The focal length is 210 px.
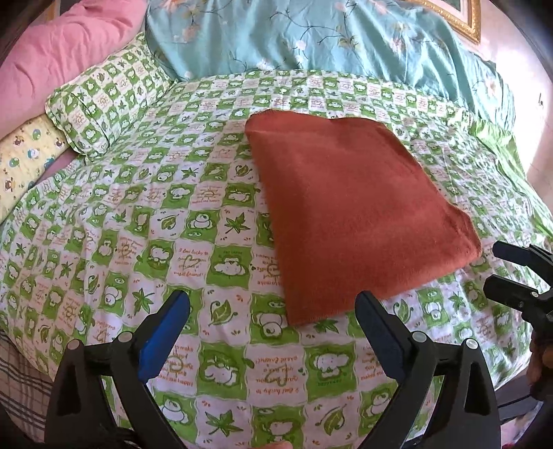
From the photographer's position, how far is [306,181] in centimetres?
21.5

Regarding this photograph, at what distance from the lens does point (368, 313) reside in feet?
0.312

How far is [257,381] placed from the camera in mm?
127

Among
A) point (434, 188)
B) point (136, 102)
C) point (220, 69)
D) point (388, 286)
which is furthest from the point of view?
point (220, 69)

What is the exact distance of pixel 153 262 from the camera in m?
0.190

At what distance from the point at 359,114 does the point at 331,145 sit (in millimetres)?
228

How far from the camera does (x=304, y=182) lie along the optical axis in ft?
0.705

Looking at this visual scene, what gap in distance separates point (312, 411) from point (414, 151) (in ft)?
1.602

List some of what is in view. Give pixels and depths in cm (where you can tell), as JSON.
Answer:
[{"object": "rust-orange cloth", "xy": [353, 214], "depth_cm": 18.9}, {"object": "pink quilt", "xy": [59, 59]}, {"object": "green-and-white checked bedsheet", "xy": [145, 221], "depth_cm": 22.3}, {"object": "turquoise floral cover", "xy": [311, 38]}, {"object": "matching checked pillow", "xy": [104, 100]}]

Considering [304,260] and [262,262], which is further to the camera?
[262,262]

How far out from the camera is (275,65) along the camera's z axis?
17.97 inches

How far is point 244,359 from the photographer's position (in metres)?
0.138

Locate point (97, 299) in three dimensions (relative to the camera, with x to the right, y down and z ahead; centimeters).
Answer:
(-18.3, 7.1, 15.9)

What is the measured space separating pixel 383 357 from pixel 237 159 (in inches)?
11.57

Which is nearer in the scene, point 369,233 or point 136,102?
point 369,233

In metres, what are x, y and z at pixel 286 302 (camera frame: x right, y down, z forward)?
(0.011, 0.055, 0.161)

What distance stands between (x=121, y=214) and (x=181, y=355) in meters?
0.198

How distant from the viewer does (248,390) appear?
0.402 feet
